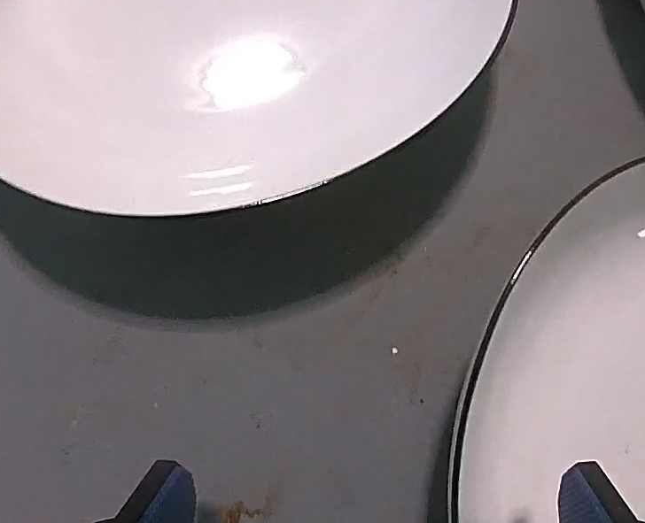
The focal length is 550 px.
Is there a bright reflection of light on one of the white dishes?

Yes, there is.

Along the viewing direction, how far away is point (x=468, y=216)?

17.8 cm

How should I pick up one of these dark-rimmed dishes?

Grip it firmly by the rim and lift it gently, keeping it level.

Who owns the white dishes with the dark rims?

I can't tell from the photo.

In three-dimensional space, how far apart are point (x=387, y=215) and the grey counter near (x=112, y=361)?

9.9 cm

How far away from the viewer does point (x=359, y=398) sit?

16.5 cm

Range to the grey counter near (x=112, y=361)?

15.8 cm

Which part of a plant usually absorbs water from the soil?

The roots.

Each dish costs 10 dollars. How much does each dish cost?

10 dollars.

